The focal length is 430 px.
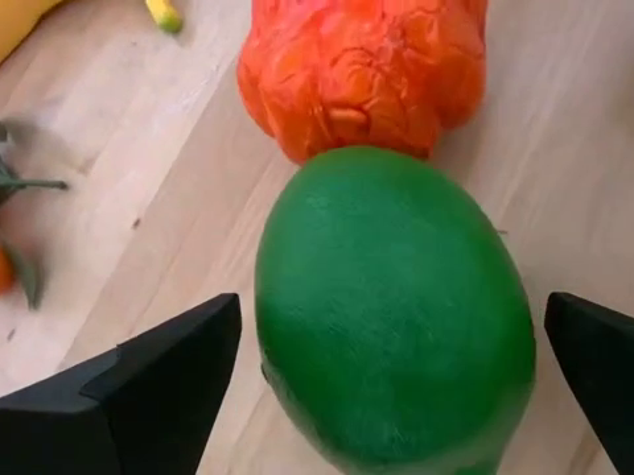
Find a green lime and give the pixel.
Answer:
(391,314)

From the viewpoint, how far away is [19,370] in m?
0.205

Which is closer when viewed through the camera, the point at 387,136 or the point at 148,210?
the point at 387,136

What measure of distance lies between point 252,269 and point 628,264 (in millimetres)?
127

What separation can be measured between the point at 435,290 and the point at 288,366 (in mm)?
37

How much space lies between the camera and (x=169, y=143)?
0.204 metres

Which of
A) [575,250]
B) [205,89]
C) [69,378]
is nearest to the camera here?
[69,378]

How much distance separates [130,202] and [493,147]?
0.160 metres

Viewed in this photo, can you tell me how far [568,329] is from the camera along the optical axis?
0.092 m

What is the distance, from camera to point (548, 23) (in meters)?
0.146

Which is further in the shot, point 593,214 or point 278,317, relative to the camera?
point 593,214

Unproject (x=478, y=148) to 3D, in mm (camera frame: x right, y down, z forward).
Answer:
(57, -31, 146)

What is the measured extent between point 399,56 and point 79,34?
22.4 centimetres

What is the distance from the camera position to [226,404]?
6.28 inches

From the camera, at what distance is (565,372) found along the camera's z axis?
0.306 ft

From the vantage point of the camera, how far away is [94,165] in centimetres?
22.1

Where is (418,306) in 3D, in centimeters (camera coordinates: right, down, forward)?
(2.1, 1.4, 8.5)

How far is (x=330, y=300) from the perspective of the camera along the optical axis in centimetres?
9.2
